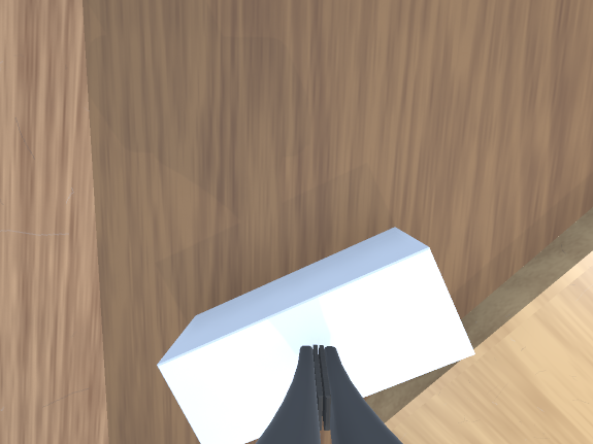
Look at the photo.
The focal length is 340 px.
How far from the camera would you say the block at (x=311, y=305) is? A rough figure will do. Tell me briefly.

154 mm.

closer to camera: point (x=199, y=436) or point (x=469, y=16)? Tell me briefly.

Point (x=199, y=436) is the nearer one.

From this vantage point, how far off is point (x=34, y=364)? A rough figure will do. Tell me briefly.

227 mm.

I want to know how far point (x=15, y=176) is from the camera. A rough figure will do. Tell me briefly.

Depth: 210 mm.

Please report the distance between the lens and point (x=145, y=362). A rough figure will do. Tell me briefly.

Depth: 224 mm.

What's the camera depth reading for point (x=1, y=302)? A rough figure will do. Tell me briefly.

About 222 mm.

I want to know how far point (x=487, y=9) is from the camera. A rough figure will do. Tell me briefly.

Roughly 190 mm from the viewpoint.

